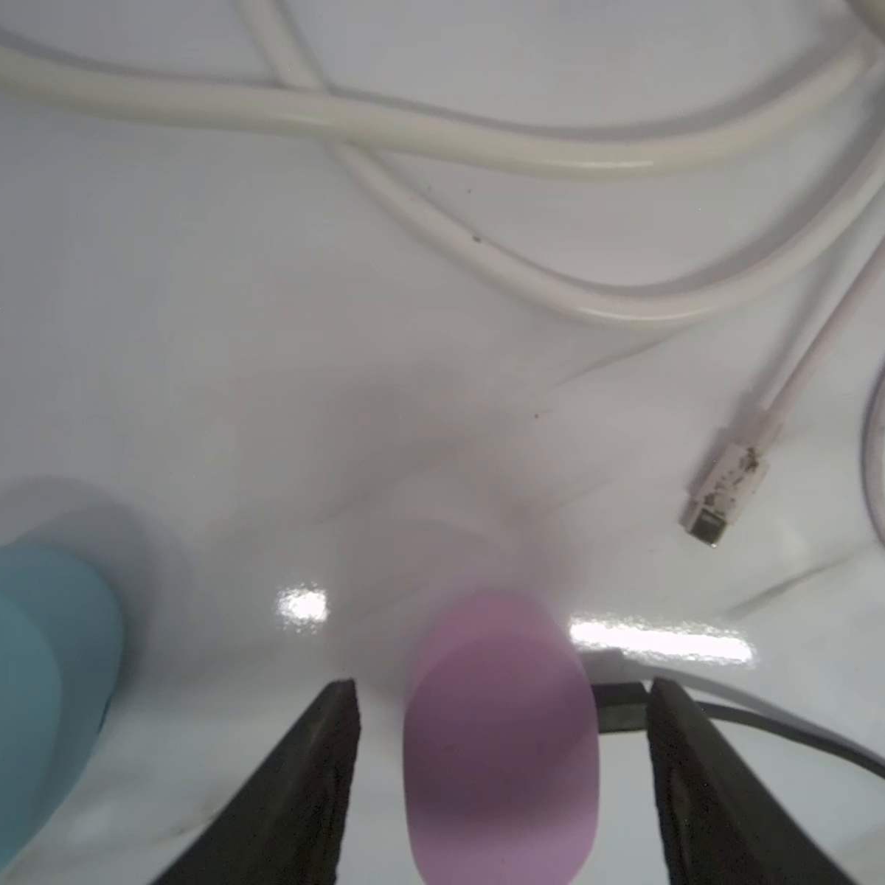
[request] is the pink headset case at (498, 737) left or right of the loose white connector in this picture?
[reply] left
[request] Answer up or down. In the frame, which way is the loose white connector from the pink headset case at (498, 737)?
[reply] up
